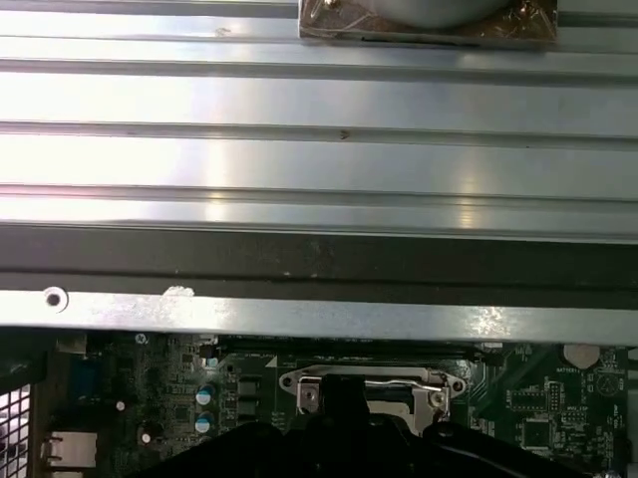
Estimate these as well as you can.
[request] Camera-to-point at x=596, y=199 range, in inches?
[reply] ~9.8 inches.
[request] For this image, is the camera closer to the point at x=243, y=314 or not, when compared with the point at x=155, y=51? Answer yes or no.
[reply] Yes.
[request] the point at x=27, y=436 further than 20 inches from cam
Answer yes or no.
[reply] No.
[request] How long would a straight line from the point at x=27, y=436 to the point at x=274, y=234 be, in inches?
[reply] ~7.4 inches.
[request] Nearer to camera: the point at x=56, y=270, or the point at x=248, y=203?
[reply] The point at x=56, y=270.
